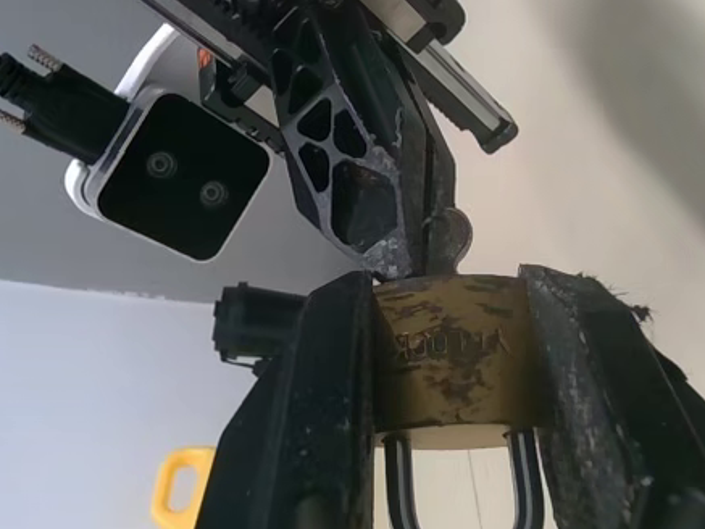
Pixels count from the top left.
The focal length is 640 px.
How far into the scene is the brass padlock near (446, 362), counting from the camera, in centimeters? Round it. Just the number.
8
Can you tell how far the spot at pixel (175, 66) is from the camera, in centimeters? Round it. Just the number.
18
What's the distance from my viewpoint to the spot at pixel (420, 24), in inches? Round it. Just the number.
6
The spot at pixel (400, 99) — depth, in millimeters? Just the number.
116
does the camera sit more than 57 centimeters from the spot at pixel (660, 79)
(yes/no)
No
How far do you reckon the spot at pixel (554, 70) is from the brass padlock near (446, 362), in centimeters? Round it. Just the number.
30
